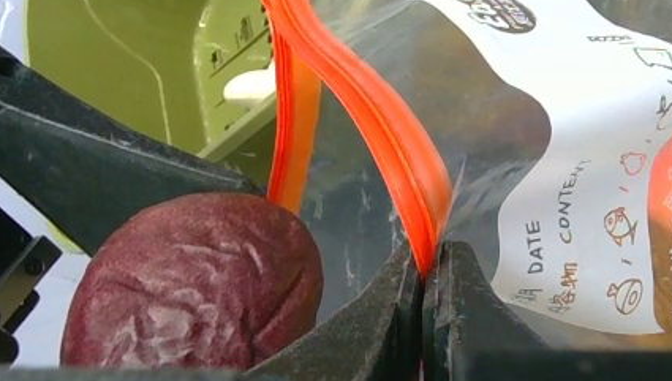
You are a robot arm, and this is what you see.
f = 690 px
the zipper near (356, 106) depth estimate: 0.14 m
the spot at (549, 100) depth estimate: 0.16 m
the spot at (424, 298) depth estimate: 0.12 m
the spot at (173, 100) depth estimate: 0.65 m
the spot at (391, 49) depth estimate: 0.16 m
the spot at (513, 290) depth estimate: 0.15 m
